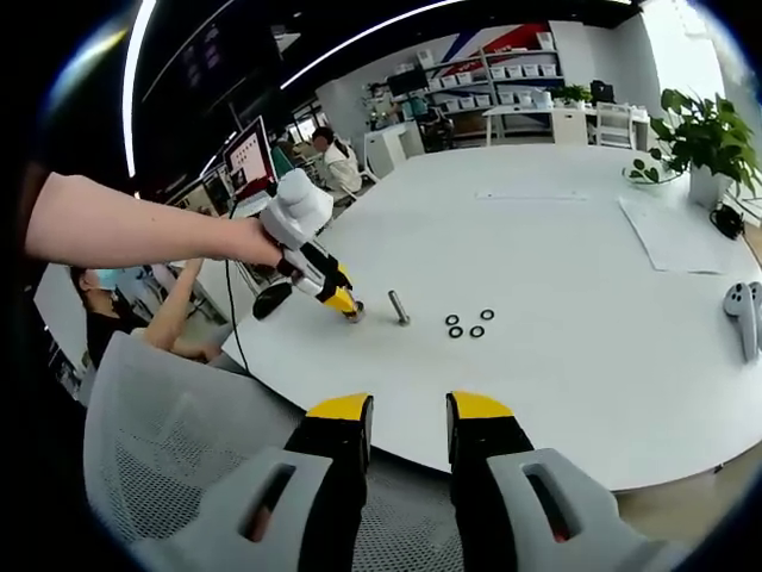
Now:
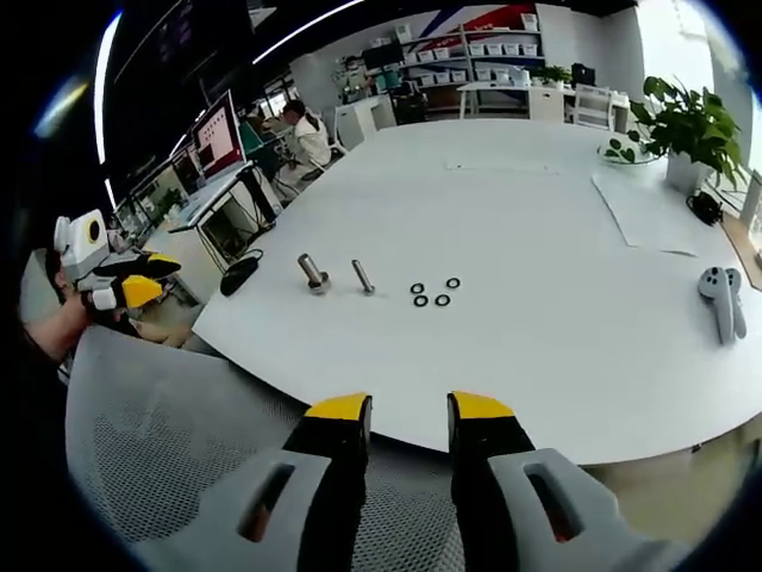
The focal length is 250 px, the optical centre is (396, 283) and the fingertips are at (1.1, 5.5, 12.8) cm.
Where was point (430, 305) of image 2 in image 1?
[464, 336]
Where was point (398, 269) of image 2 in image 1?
[432, 299]
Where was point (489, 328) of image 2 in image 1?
[522, 358]
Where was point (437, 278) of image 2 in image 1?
[472, 309]
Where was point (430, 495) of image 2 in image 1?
[438, 515]
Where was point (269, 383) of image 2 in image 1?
[295, 403]
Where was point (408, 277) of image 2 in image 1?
[443, 308]
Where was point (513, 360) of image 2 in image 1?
[544, 389]
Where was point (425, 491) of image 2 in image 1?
[434, 512]
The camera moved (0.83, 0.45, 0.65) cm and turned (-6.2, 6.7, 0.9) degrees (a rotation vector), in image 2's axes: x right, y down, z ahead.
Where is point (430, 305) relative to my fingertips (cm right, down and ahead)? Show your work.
Same point in image 1: (464, 336)
Lens distortion: small
Without the rotation = (464, 336) rotated by (6.2, -6.7, -0.9) degrees = (433, 307)
Parallax in x = 433 - 430 = 3 px, too small to triangulate
Estimated depth ≈ 32.1 cm
Right of the camera = (x - centre x) × depth / focal length = (430 - 396) × 32.1 / 250 = 4.4 cm
Down from the camera = (y - centre y) × depth / focal length = (305 - 283) × 32.1 / 250 = 2.8 cm
Offset = (right, down, depth) - fingertips = (4.4, 2.8, 32.1) - (1.1, 5.5, 12.8) = (3.3, -2.7, 19.3) cm
Between the fingers? no
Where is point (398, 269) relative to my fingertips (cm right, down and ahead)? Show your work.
Same point in image 1: (432, 299)
Lens distortion: small
Without the rotation = (432, 299) rotated by (6.2, -6.7, -0.9) degrees = (403, 272)
Parallax in x = 403 - 398 = 5 px, too small to triangulate
Estimated depth ≈ 38.0 cm
Right of the camera = (x - centre x) × depth / focal length = (398 - 396) × 38.0 / 250 = 0.3 cm
Down from the camera = (y - centre y) × depth / focal length = (269 - 283) × 38.0 / 250 = -2.1 cm
Offset = (right, down, depth) - fingertips = (0.3, -2.1, 38.0) - (1.1, 5.5, 12.8) = (-0.8, -7.6, 25.2) cm
Between the fingers? no
